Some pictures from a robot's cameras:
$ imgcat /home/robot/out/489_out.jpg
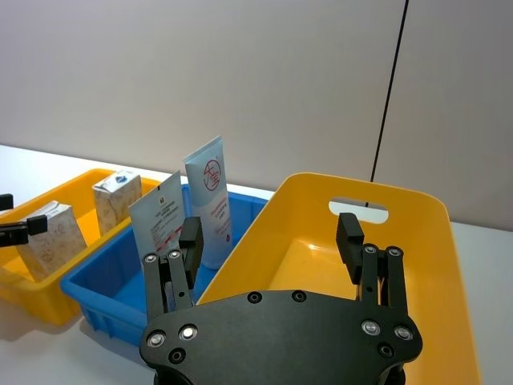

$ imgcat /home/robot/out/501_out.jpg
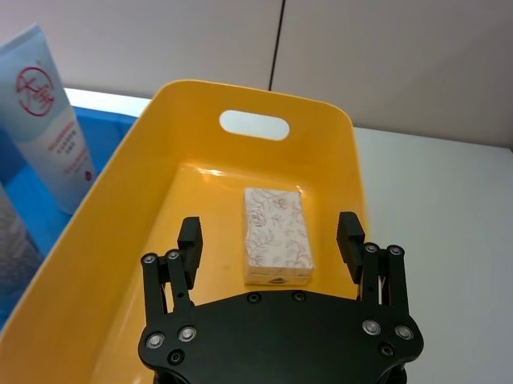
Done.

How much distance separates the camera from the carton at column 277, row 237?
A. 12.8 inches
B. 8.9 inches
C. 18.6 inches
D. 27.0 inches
A. 12.8 inches
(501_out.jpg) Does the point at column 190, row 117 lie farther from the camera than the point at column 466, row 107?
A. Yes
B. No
B. No
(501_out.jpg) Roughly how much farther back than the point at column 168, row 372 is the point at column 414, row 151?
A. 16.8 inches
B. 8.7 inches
A. 16.8 inches
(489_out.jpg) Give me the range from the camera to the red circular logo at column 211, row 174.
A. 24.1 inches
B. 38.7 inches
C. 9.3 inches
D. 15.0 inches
D. 15.0 inches
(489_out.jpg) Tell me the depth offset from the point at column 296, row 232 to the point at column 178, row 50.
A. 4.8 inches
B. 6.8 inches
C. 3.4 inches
C. 3.4 inches
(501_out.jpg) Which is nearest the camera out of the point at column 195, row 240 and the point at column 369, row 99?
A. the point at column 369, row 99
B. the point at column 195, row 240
B. the point at column 195, row 240
